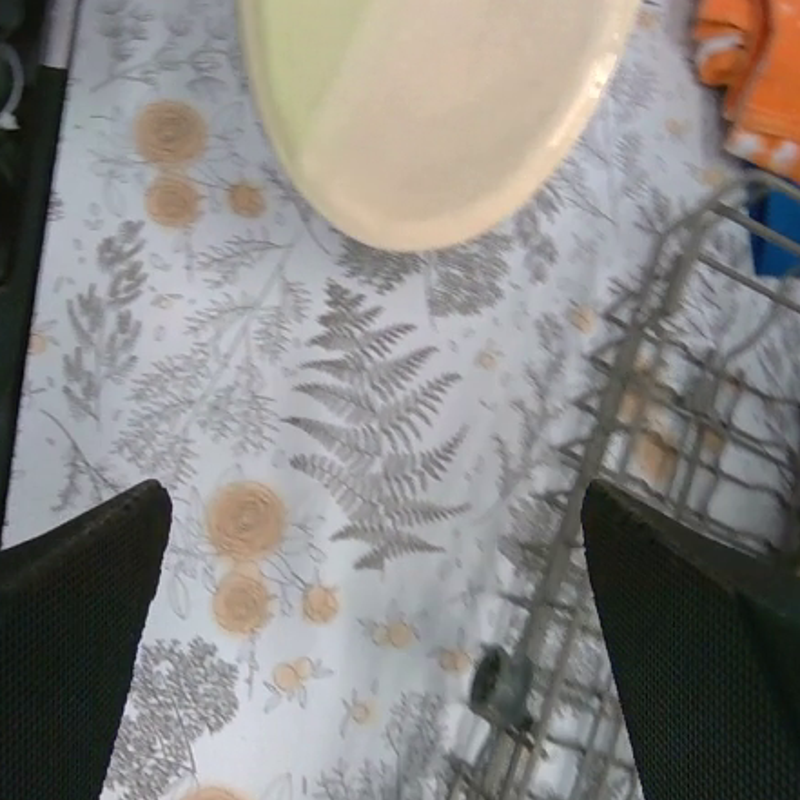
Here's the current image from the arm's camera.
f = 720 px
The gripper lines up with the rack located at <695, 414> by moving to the right.
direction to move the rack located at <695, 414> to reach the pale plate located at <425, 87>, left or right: left
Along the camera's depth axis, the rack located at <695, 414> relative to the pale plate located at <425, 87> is farther.
